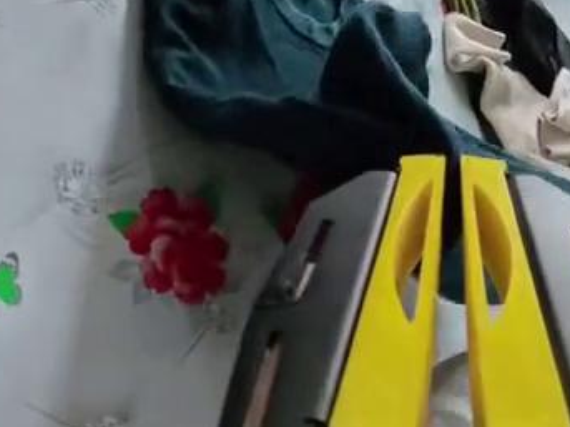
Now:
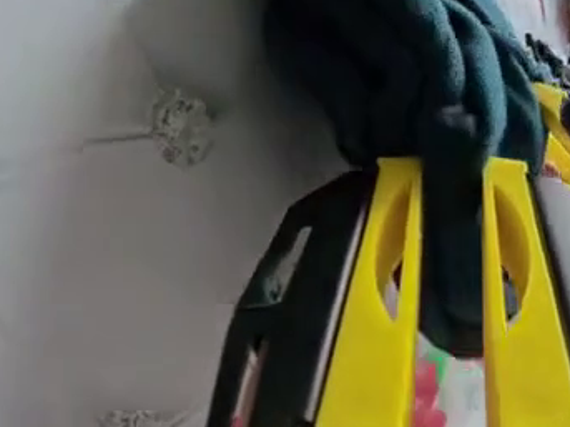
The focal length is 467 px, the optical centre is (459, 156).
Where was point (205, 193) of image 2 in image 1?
[123, 38]
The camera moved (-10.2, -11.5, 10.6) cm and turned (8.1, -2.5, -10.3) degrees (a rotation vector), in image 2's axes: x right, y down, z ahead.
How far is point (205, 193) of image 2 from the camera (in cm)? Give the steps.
Match in image 1: (123, 38)
Lens distortion: too large to triangulate
Depth ≈ 23.5 cm
